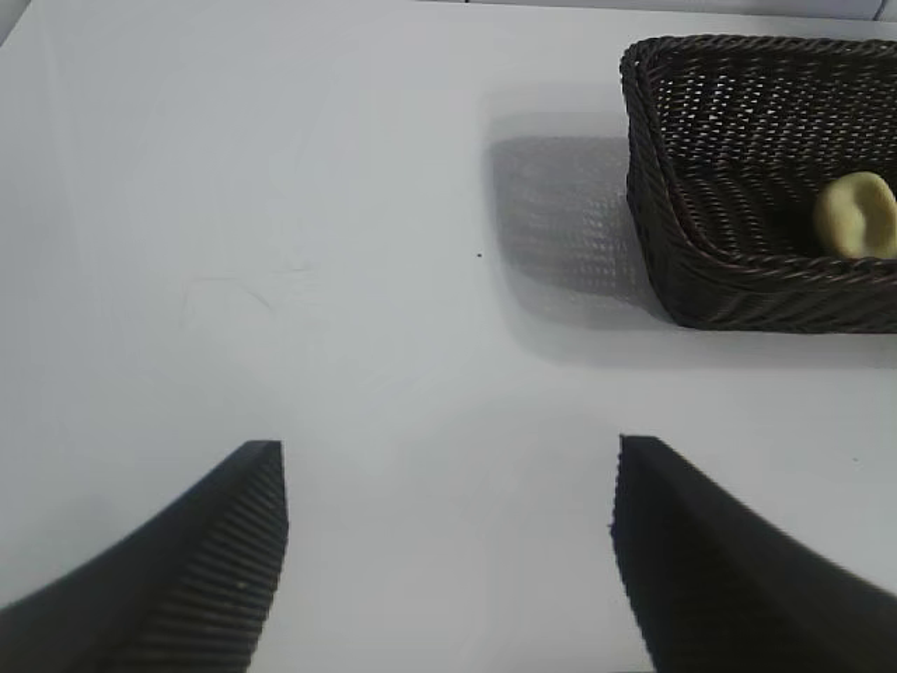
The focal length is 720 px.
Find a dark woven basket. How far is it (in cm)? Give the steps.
Position in the image: (746, 122)
Opposite edges: (758, 38), (758, 328)
Size in pixels = 328 - 38 = 290 px
Physical size ≈ 18.5 cm
Depth = focal length × physical size / size in pixels = 720 × 18.5 / 290 = 45.9 cm
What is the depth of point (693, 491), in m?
0.100
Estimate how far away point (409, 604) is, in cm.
33.7
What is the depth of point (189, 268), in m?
0.449
